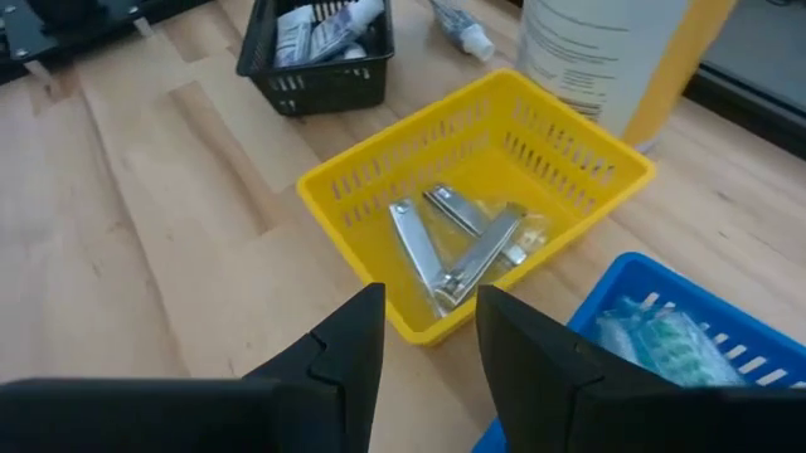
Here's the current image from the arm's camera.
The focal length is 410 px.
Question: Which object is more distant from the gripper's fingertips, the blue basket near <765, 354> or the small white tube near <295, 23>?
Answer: the small white tube

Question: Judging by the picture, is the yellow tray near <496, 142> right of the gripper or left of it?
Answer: right

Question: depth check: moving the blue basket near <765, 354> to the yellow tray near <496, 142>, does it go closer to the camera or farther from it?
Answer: farther

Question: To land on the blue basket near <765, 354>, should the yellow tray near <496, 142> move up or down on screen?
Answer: down

